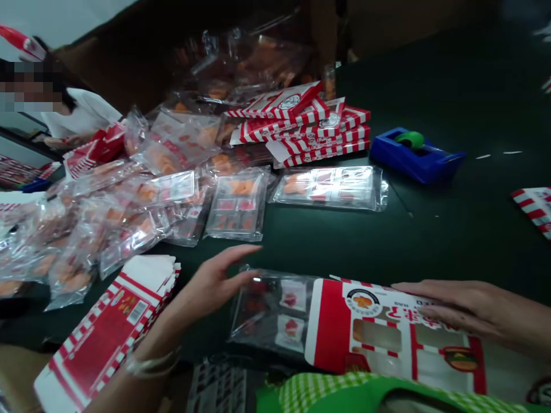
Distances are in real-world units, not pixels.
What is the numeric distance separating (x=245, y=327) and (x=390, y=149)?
0.490 m

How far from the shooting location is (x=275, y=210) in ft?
1.262

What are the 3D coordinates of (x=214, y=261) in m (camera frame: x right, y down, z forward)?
(-0.087, 0.104, 0.251)

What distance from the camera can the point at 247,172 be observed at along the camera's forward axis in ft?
1.545

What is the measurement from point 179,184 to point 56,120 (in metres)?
1.181

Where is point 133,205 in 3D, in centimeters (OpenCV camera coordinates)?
(-39.0, -0.5, 46.4)

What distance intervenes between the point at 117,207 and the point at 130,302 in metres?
0.311

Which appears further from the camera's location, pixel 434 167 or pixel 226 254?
pixel 434 167

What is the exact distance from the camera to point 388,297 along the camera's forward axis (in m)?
0.239

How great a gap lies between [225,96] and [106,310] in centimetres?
77.9

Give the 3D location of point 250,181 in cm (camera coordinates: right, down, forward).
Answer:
(-6.5, -8.2, 44.8)

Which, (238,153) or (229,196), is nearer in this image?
(229,196)

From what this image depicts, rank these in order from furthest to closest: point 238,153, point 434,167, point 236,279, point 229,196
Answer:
point 238,153
point 229,196
point 434,167
point 236,279

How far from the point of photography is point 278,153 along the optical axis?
49.5 cm

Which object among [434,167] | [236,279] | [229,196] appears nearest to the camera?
[236,279]

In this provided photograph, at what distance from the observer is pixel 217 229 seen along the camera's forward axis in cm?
40.8

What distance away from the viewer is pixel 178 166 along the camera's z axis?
507 mm

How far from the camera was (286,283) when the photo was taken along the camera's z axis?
296 millimetres

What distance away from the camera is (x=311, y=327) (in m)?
0.239

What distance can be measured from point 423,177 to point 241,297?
0.433 meters

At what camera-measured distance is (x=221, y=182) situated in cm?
47.5

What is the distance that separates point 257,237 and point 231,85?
0.647 m

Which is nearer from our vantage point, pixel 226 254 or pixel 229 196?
pixel 226 254
